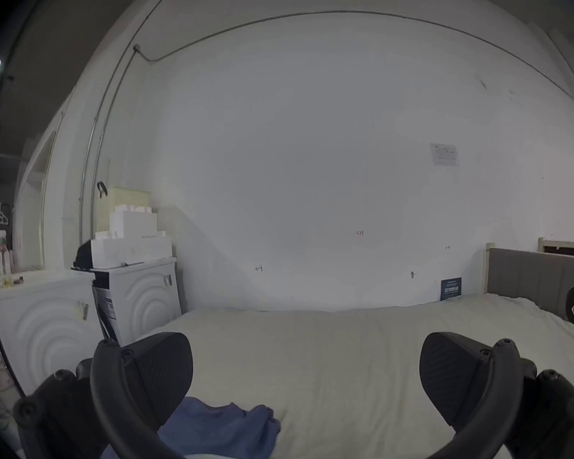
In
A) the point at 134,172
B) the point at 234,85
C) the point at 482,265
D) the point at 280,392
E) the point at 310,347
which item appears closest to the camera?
the point at 280,392

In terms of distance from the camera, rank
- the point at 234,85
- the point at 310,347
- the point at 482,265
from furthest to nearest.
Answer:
the point at 234,85 → the point at 482,265 → the point at 310,347

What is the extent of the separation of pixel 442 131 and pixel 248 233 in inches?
60.77

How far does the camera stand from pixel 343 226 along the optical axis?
1.21 m

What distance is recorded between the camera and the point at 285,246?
4.185 ft

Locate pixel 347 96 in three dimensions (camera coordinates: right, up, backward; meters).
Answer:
(0.401, 0.945, -1.219)

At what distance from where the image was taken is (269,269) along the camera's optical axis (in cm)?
128.9

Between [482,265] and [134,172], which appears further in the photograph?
[134,172]

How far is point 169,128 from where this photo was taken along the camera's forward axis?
1.51 meters

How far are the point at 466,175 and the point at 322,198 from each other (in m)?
1.06

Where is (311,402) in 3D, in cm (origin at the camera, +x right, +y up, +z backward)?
(5.6, -46.3, -41.9)

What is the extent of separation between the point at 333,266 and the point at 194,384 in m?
0.97

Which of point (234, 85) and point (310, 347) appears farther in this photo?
point (234, 85)

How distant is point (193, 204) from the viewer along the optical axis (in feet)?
4.66

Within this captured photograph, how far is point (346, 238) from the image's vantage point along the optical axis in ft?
3.95

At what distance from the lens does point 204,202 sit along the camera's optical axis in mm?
1401

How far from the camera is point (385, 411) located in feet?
1.10

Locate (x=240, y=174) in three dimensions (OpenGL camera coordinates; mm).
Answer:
(-320, 373, -1354)

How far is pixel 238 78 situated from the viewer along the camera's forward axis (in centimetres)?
140.2

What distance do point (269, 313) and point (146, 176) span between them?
1548 millimetres

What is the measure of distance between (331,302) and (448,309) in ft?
2.34

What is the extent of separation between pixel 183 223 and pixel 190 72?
1.50 meters
